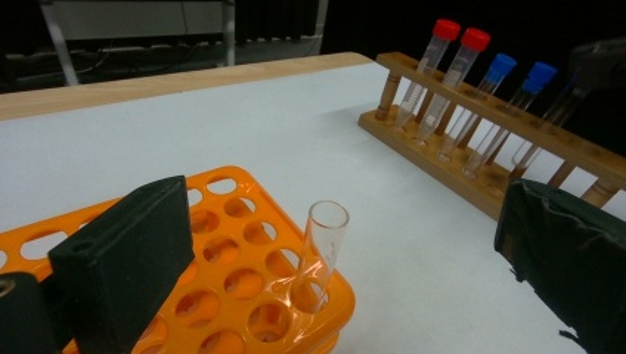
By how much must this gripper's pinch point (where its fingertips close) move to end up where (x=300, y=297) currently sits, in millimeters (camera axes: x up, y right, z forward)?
(-47, -15, 33)

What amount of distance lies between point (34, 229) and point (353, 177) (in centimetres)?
23.1

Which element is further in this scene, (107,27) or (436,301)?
(107,27)

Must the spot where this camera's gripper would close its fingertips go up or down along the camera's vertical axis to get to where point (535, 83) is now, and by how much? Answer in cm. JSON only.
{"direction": "up", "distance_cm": 8.2}

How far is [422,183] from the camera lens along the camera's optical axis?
315mm

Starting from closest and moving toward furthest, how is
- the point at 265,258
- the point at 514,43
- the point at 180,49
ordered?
1. the point at 265,258
2. the point at 514,43
3. the point at 180,49

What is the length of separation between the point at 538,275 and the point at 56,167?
1.031 ft

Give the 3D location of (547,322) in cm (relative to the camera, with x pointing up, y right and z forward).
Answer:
(-9.9, 16.0, 21.7)

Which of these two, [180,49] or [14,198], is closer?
[14,198]

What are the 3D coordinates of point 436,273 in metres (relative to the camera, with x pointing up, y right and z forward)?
(-0.070, 0.090, 0.234)

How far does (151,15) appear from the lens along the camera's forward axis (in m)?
1.443

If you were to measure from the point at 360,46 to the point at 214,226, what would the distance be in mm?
1310

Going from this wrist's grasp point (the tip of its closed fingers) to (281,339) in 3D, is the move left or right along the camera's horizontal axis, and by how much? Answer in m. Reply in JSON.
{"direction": "left", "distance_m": 0.023}

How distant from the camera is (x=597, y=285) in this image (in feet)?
0.197

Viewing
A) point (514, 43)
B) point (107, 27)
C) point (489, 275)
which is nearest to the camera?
point (489, 275)

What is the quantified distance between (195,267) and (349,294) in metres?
0.075

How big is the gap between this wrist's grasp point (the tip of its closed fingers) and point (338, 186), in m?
0.179

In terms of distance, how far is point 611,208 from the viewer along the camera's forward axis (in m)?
0.336

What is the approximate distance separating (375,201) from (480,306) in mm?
111

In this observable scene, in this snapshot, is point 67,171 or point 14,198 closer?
point 14,198

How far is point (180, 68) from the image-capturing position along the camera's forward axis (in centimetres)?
179.4

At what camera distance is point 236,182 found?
0.203 metres

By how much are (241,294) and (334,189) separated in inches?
5.94

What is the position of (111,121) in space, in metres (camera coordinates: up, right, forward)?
(0.055, -0.197, 0.311)

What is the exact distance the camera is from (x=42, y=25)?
1588 mm

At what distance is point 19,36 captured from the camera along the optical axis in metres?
1.554

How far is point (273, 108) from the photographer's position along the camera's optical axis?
0.382m
